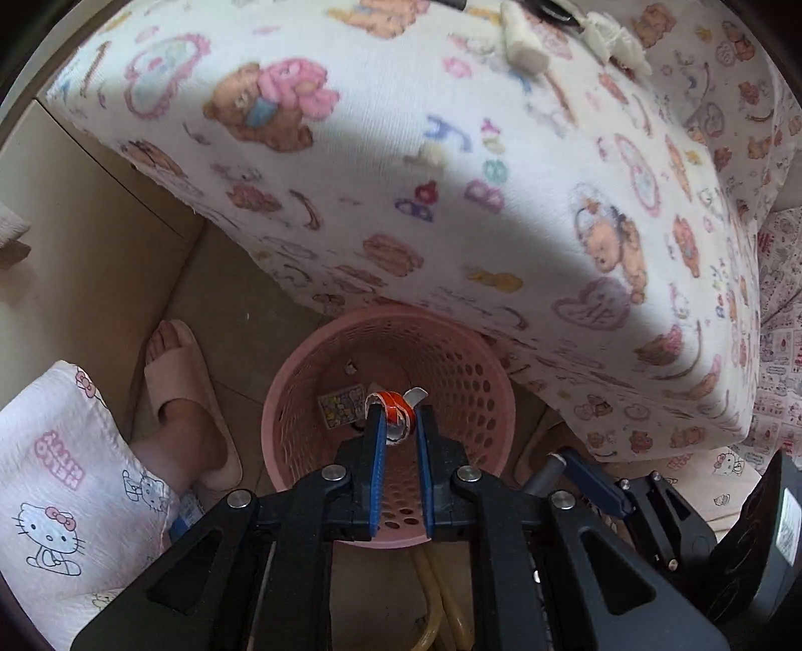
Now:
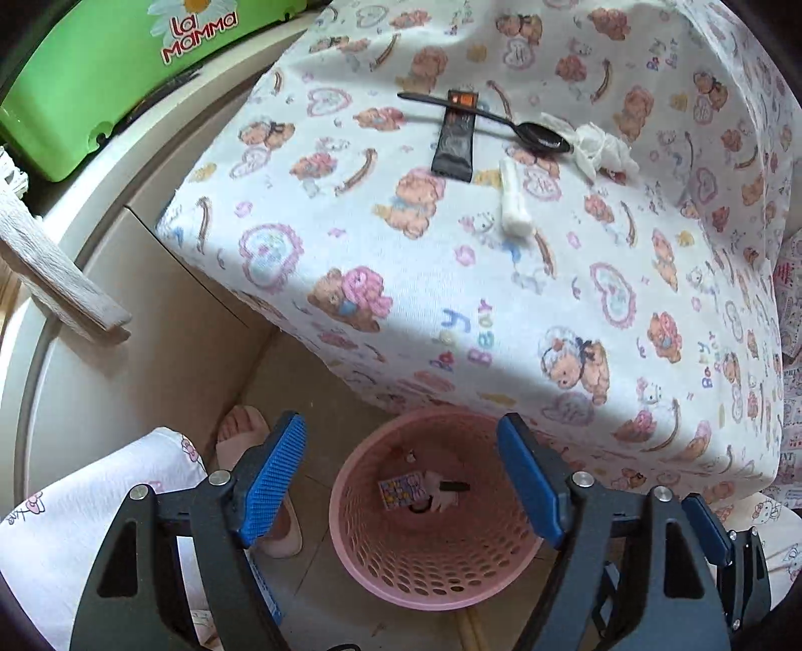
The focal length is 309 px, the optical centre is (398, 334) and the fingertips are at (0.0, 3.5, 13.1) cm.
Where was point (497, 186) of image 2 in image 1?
[497, 23]
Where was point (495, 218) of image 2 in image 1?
[497, 48]
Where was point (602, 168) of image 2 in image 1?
[613, 56]
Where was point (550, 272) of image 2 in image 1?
[571, 120]
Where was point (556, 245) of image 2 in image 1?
[573, 97]
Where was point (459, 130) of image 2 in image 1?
out of view
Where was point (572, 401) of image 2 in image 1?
[607, 292]
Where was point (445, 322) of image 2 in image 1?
[431, 132]
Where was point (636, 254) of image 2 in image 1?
[654, 146]
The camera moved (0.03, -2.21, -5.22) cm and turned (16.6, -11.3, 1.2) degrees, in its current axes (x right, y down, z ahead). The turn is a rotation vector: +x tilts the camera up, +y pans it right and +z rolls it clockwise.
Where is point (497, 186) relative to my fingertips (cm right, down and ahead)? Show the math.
In image 1: (497, 23)
Lens distortion: too large to triangulate
Depth by eye ≈ 14.6 cm
Right of the camera ≈ 5.3 cm
Down from the camera ≈ -8.0 cm
Offset = (right, down, depth) - fingertips = (5.3, -8.0, 14.6) - (0.0, 3.5, 13.1) = (5.3, -11.5, 1.5) cm
Between the fingers? no
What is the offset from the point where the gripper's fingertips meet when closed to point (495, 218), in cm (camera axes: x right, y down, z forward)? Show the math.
In image 1: (497, 48)
Lens distortion: too large to triangulate
Depth by eye ≈ 13.7 cm
Right of the camera ≈ 4.7 cm
Down from the camera ≈ -5.6 cm
Offset = (right, down, depth) - fingertips = (4.7, -5.6, 13.7) - (0.0, 3.5, 13.1) = (4.7, -9.1, 0.6) cm
Between the fingers? no
